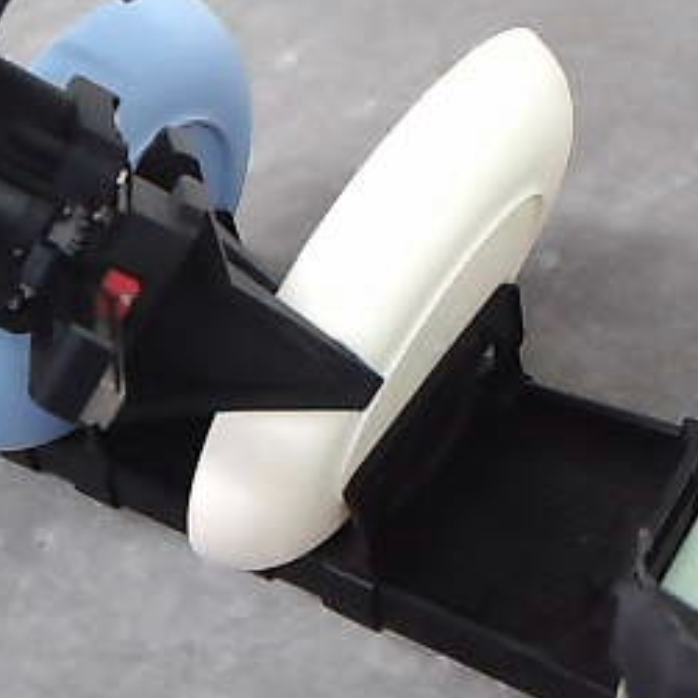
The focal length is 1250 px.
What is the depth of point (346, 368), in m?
0.33
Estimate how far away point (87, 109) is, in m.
0.32
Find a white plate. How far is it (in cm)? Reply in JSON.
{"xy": [390, 301], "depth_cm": 33.6}
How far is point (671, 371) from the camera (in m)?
0.50
